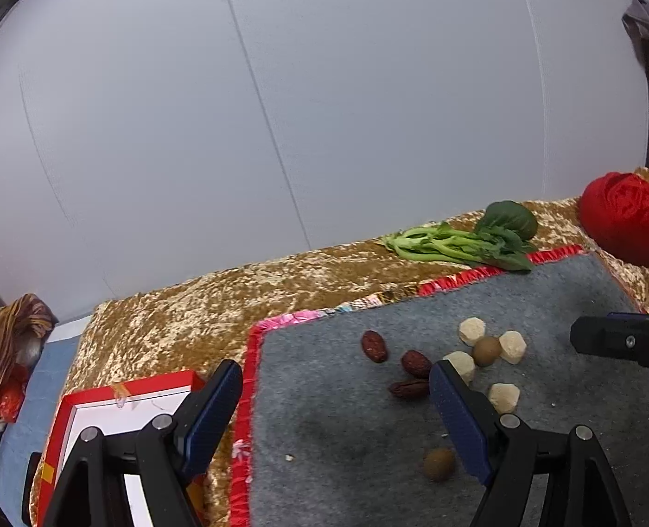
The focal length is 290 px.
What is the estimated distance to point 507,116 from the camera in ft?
0.97

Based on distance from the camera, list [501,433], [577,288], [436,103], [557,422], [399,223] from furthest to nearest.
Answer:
[399,223] > [436,103] > [577,288] > [557,422] > [501,433]

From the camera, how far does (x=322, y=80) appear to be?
281 millimetres

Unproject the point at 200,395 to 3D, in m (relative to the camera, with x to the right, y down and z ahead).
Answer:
(-0.042, 0.043, 0.081)

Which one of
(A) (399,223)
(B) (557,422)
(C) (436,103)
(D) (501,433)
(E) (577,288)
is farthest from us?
(A) (399,223)

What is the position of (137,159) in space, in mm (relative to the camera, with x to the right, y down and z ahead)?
(-253, -146, 309)

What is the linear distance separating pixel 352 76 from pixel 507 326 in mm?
310

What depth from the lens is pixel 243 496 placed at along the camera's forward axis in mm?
149

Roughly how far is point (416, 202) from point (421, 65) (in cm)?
18.5

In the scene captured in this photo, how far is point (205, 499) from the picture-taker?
15.3cm

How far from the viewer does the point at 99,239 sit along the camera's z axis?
36.7cm

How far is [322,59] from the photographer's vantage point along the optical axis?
0.27m

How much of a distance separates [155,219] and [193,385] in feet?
0.83

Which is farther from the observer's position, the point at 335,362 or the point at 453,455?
the point at 335,362

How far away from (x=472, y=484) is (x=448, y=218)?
33.8 cm

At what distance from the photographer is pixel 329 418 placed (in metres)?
0.20

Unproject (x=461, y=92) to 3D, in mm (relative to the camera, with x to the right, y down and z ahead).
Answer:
(168, -220, 285)

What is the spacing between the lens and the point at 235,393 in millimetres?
98

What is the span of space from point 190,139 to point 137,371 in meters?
0.30

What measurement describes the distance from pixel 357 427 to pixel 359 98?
333 millimetres

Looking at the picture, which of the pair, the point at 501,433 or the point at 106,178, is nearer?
the point at 501,433

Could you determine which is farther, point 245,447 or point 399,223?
point 399,223

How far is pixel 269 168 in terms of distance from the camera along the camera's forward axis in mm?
338
